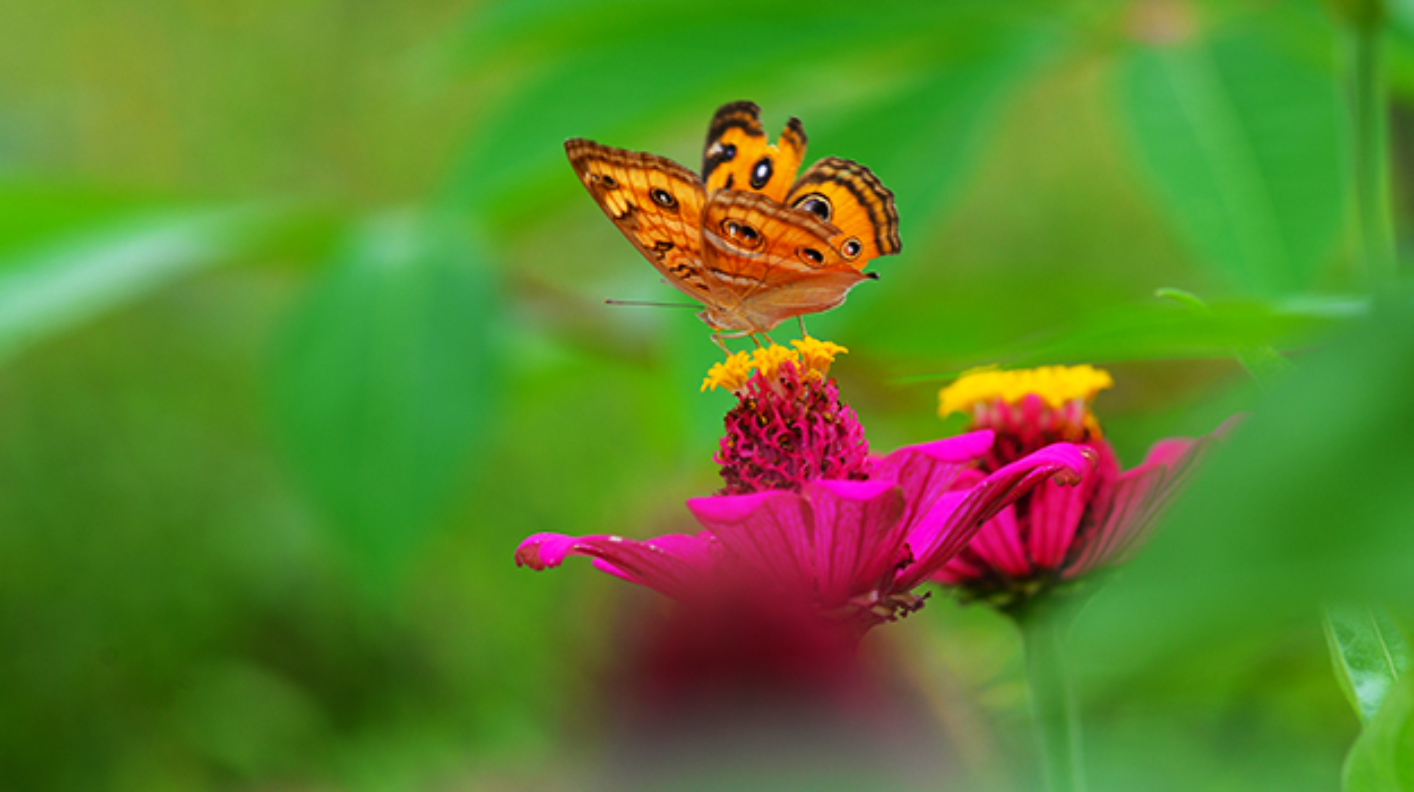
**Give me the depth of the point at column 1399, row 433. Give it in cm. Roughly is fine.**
Approx. 12 centimetres.

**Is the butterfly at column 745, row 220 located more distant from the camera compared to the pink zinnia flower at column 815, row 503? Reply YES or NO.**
YES.

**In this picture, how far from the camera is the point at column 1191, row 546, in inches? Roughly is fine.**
Approx. 4 inches.

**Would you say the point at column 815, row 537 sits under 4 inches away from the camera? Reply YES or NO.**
NO.

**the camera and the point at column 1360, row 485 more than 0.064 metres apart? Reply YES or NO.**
YES.

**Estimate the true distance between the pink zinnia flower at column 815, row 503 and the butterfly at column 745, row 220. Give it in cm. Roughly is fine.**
Approx. 8 centimetres.

